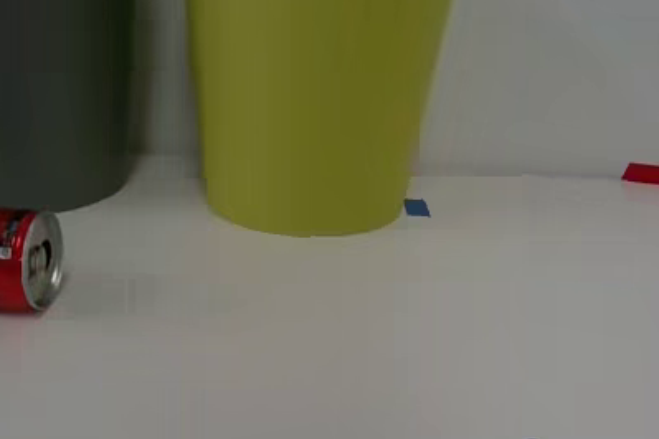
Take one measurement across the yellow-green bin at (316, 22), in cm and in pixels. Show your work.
Real size ≈ 16.6 cm
Opposite edges: (190, 38), (437, 47)
Size in pixels = sqrt((437 - 190)^2 + (47 - 38)^2) = 247 px
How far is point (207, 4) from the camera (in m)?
0.408
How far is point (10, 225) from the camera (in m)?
0.324
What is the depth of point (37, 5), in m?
0.399
